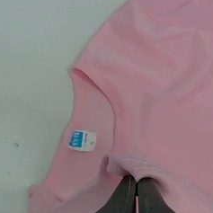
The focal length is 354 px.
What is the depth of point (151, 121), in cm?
42.3
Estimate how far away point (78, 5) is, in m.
0.455
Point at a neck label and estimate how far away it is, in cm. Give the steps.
Location: (81, 138)
Edge pixels: (71, 138), (94, 144)
Size in the image = sqrt((94 - 71)^2 + (144 - 138)^2) = 24 px
True size: about 2.7 cm
Depth = focal length * true size / size in the image = 354 * 2.7 / 24 = 39.8 cm
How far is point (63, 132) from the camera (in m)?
0.396
